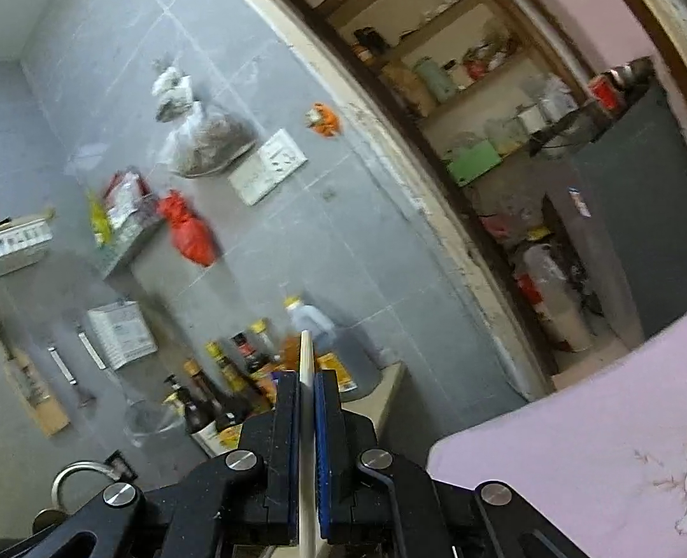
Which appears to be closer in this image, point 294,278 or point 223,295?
point 294,278

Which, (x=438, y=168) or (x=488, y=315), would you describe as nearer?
(x=488, y=315)

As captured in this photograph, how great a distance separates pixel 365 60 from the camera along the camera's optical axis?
177.9 centimetres

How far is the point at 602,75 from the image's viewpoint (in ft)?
2.952

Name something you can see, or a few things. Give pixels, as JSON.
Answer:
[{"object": "flowered cloth", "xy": [679, 464]}, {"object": "pale wooden chopstick", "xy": [307, 553]}]

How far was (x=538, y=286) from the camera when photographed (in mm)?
1500

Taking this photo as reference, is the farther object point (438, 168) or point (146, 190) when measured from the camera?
point (438, 168)

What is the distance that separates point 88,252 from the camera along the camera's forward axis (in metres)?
0.904

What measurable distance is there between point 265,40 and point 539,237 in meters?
1.451

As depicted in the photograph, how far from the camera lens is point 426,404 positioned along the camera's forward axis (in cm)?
84.1

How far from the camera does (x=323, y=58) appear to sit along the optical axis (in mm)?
689

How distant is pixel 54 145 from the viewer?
0.937 m

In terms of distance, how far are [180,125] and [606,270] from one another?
131.6 centimetres

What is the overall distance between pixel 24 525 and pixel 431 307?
934mm

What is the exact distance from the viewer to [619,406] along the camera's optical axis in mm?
313

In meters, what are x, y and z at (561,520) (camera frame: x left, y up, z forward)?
(-0.195, -0.204, 0.251)

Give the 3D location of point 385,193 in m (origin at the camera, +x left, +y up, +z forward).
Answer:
(-0.082, 0.164, 0.739)

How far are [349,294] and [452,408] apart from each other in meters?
0.350
